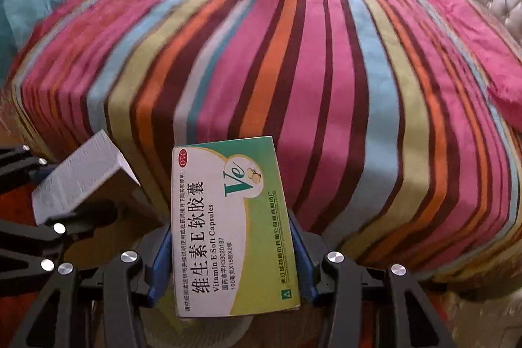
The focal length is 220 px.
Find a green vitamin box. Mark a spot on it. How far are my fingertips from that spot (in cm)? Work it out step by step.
Where the fingertips would meet: at (233, 219), depth ≈ 12.9 cm
Green vitamin box: at (233, 227), depth ≈ 9.1 cm
Ahead = object depth - fingertip depth = 9.1 - 12.9 = -3.8 cm
Right of the fingertips ≈ 0.0 cm
Down from the fingertips ≈ -0.7 cm
Distance = √(ahead² + right² + down²) = √((-3.8)² + 0.0² + (-0.7)²) = 3.9 cm
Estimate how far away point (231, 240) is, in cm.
8.8
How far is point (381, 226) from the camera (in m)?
0.167
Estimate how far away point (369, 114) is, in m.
0.156
